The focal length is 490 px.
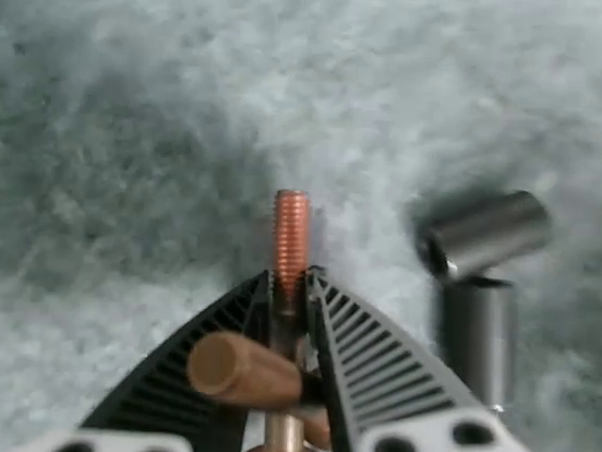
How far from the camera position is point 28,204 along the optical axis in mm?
126

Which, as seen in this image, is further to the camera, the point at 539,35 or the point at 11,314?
the point at 539,35

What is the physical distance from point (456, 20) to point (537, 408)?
0.411 feet

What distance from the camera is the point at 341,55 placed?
14.5 centimetres

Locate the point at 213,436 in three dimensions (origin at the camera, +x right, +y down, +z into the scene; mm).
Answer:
(-15, 35, 84)

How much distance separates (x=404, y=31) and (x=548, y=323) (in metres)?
0.103

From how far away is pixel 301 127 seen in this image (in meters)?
0.141

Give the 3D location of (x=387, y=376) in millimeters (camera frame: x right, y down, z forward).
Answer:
(16, 27, 90)

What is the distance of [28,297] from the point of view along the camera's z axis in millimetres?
126

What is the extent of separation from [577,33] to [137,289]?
0.161 meters

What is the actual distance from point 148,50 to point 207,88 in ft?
0.059

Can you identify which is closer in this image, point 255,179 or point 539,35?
point 255,179

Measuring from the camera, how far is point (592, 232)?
162 mm

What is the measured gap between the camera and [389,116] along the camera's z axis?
0.484ft

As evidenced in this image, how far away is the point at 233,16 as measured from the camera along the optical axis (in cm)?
13.8

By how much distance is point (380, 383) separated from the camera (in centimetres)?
8.8

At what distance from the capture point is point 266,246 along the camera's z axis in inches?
5.47

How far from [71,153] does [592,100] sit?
162mm

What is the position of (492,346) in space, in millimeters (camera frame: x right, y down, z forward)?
(54, 34, 141)

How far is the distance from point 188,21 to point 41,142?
50 mm
